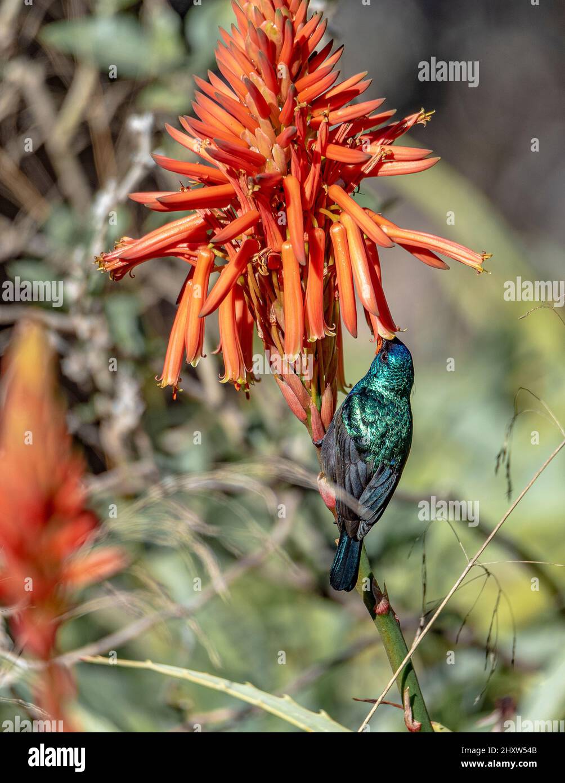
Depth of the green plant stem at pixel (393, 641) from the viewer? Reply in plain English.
Along the camera's viewing axis, the green plant stem at pixel (393, 641) is 345 mm out.

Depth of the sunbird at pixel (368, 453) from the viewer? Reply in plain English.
Along the camera's viewing axis, the sunbird at pixel (368, 453) is 373 mm out.

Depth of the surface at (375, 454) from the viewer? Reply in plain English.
Along the camera's viewing axis, the surface at (375, 454) is 375 mm out.

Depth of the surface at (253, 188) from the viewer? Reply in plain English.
Along the camera's viewing axis, the surface at (253, 188) is 323 mm out.

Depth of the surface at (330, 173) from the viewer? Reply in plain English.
Along the camera's viewing axis, the surface at (330, 173) is 343 mm out.

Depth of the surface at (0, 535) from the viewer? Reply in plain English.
Along the camera's viewing axis, the surface at (0, 535) is 372 mm out.

